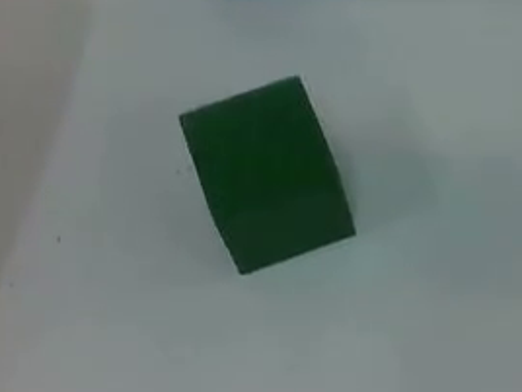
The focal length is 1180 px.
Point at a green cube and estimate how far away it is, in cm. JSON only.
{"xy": [265, 170], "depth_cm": 43.3}
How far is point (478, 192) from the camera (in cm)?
47.7
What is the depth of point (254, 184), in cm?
43.1
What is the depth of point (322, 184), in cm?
43.2
